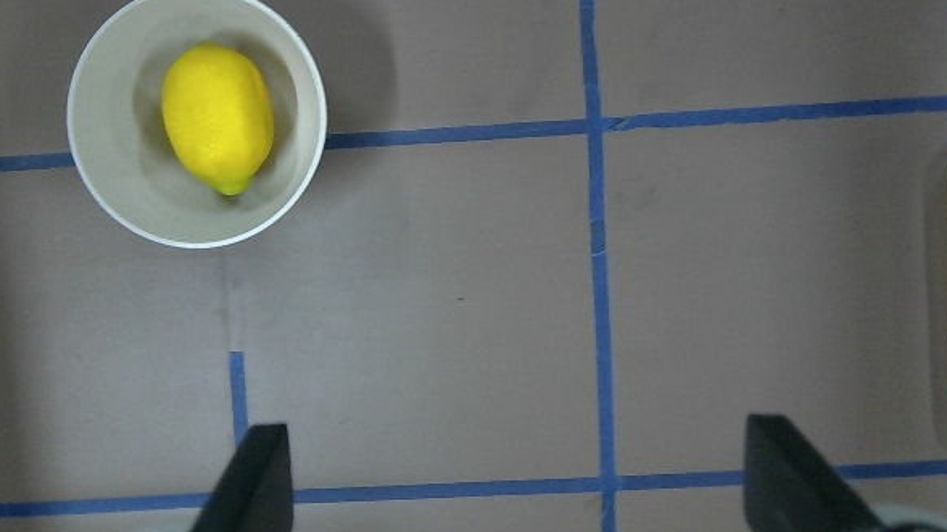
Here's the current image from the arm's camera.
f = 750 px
whats the distance gripper tips -> the bowl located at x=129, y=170
Report lengths in mm.
=> 381 millimeters
